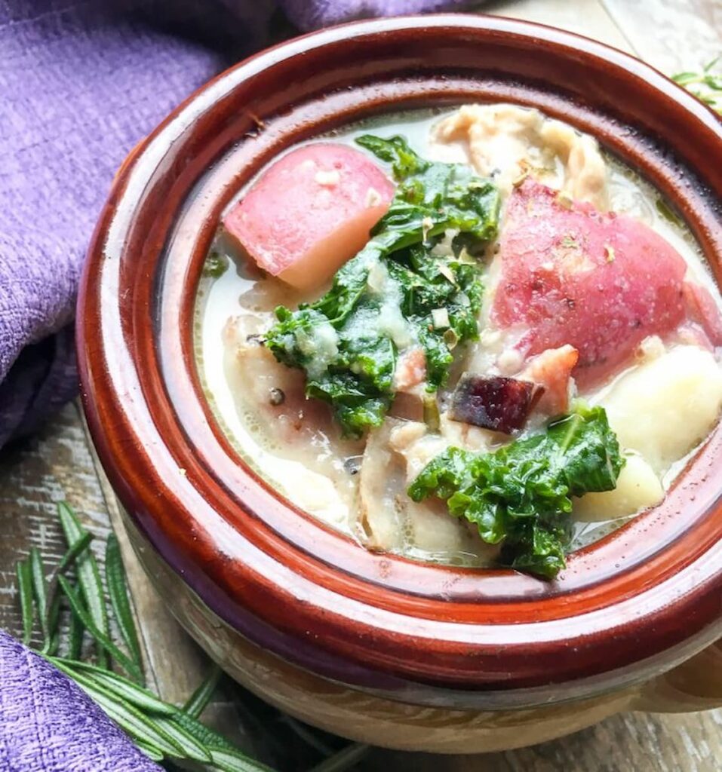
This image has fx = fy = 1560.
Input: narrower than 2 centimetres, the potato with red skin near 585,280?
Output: No.
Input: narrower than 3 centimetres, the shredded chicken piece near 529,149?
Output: Yes.
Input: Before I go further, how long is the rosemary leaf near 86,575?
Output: About 3.2 centimetres.
